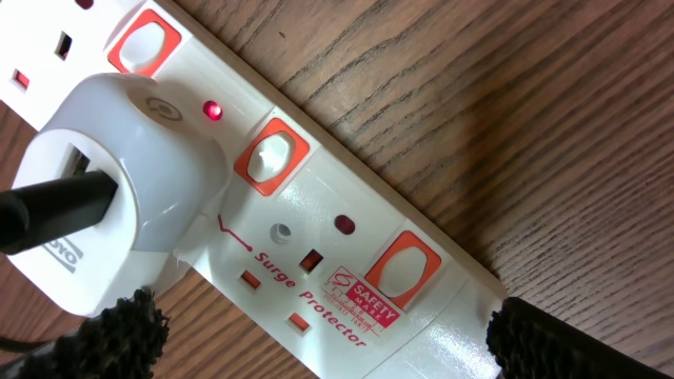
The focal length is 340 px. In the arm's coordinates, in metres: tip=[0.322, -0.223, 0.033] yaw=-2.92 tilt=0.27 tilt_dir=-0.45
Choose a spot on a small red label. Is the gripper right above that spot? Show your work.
Small red label: pixel (363, 296)
Where the gripper would land: (343, 285)
Offset right in the picture ~ 0.007 m
Offset up in the picture ~ -0.003 m
Picture right, in the arm's axes = (cos(yaw), sin(yaw)) = (cos(-2.92), sin(-2.92)) = (-0.976, -0.220)
Picture up, in the arm's axes = (-sin(yaw), cos(yaw)) = (0.220, -0.976)
Move = offset right * picture right + offset up * picture up = 0.007 * (-0.976, -0.220) + (-0.003) * (0.220, -0.976) = (-0.007, 0.001) m
New position = tip + move = (0.322, -0.223) + (-0.007, 0.001) = (0.315, -0.222) m
Distance to move = sqrt((-0.007)**2 + 0.001**2) = 0.007 m
Lined up (within 0.02 m)? 0.007 < 0.02, so yes
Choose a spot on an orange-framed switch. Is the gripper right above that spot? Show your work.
Orange-framed switch: pixel (398, 275)
Where the gripper would land: (343, 285)
Offset right in the picture ~ 0.017 m
Offset up in the picture ~ 0.005 m
Picture right, in the arm's axes = (cos(yaw), sin(yaw)) = (cos(-2.92), sin(-2.92)) = (-0.976, -0.220)
Picture up, in the arm's axes = (-sin(yaw), cos(yaw)) = (0.220, -0.976)
Move = offset right * picture right + offset up * picture up = 0.017 * (-0.976, -0.220) + 0.005 * (0.220, -0.976) = (-0.015, -0.009) m
New position = tip + move = (0.322, -0.223) + (-0.015, -0.009) = (0.307, -0.232) m
Distance to move = sqrt((-0.015)**2 + (-0.009)**2) = 0.017 m
Lined up (within 0.02 m)? 0.017 < 0.02, so yes
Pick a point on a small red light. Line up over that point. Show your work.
Small red light: pixel (212, 108)
Where the gripper would land: (343, 285)
Offset right in the picture ~ -0.044 m
Offset up in the picture ~ 0.055 m
Picture right, in the arm's axes = (cos(yaw), sin(yaw)) = (cos(-2.92), sin(-2.92)) = (-0.976, -0.220)
Picture up, in the arm's axes = (-sin(yaw), cos(yaw)) = (0.220, -0.976)
Move = offset right * picture right + offset up * picture up = -0.044 * (-0.976, -0.220) + 0.055 * (0.220, -0.976) = (0.055, -0.044) m
New position = tip + move = (0.322, -0.223) + (0.055, -0.044) = (0.377, -0.267) m
Distance to move = sqrt(0.055**2 + (-0.044)**2) = 0.070 m
Lined up to begin with (within 0.02 m)? 0.070 >= 0.02, so no
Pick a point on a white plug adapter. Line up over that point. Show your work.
White plug adapter: pixel (120, 131)
Where the gripper would land: (343, 285)
Offset right in the picture ~ -0.048 m
Offset up in the picture ~ 0.051 m
Picture right, in the arm's axes = (cos(yaw), sin(yaw)) = (cos(-2.92), sin(-2.92)) = (-0.976, -0.220)
Picture up, in the arm's axes = (-sin(yaw), cos(yaw)) = (0.220, -0.976)
Move = offset right * picture right + offset up * picture up = -0.048 * (-0.976, -0.220) + 0.051 * (0.220, -0.976) = (0.058, -0.039) m
New position = tip + move = (0.322, -0.223) + (0.058, -0.039) = (0.380, -0.262) m
Distance to move = sqrt(0.058**2 + (-0.039)**2) = 0.070 m
Lined up to begin with (within 0.02 m)? 0.070 >= 0.02, so no
